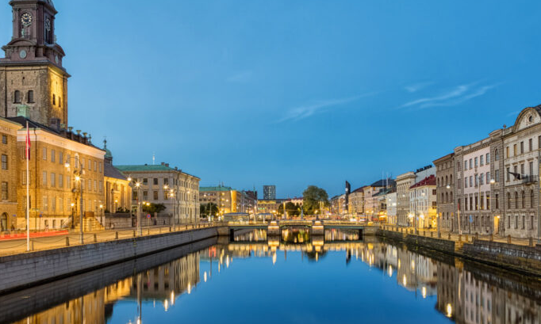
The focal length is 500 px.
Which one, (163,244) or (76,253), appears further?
(163,244)

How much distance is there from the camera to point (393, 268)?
53.9 metres

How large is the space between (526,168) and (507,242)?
1850cm

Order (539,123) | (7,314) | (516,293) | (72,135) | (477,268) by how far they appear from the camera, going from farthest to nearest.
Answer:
(72,135), (539,123), (477,268), (516,293), (7,314)

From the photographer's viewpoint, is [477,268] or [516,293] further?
[477,268]

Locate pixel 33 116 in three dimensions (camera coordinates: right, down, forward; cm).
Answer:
(-3688, -703, 7625)

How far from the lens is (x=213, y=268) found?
5397cm

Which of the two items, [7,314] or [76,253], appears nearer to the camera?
[7,314]

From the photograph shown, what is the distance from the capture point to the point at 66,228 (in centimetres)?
6520

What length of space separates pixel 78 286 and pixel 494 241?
40.2m

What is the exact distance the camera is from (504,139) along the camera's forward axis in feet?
229

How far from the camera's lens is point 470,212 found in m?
80.5

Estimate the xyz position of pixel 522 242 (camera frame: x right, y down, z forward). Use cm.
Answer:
(2501, 807, 5085)

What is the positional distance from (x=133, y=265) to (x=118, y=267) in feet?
7.93

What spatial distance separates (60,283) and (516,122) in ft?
187

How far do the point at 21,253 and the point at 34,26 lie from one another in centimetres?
5825

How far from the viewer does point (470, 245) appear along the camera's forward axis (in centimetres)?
5628

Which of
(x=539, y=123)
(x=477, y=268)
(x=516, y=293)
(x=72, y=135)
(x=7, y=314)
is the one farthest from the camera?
(x=72, y=135)

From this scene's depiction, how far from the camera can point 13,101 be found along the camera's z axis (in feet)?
254

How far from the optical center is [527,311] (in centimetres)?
2942

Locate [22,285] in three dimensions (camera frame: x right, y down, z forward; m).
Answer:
(-15.78, 7.87, 31.08)

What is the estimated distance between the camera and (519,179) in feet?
208

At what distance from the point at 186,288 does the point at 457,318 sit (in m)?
19.7
